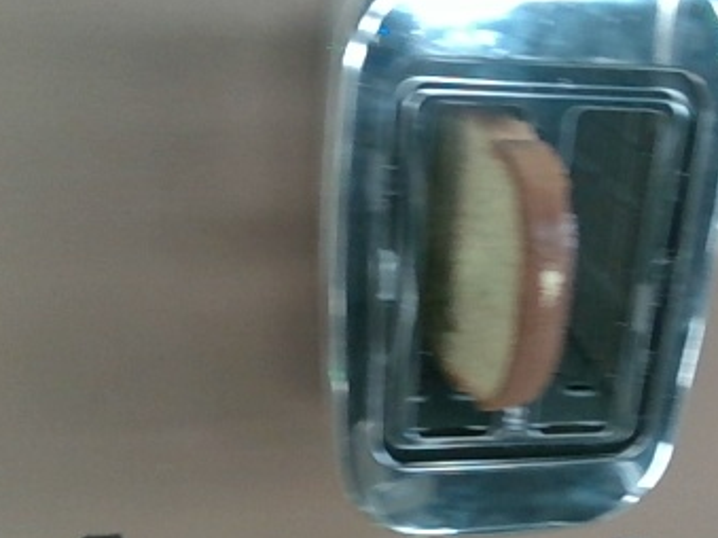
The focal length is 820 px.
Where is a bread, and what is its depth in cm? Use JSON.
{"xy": [503, 225], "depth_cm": 27.7}
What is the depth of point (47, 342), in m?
0.49
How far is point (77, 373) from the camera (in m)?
0.50
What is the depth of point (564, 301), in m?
0.27
